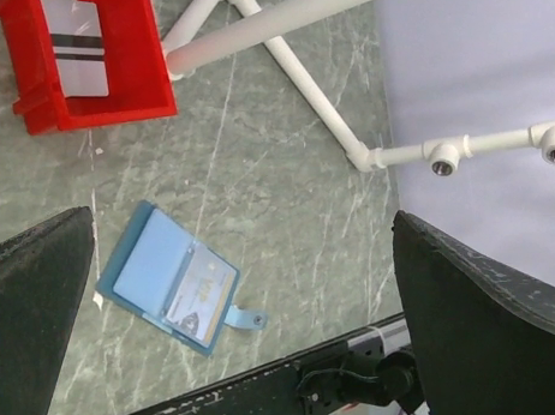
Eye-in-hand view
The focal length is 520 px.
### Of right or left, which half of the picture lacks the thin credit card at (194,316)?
right

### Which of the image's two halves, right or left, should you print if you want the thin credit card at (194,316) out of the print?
right

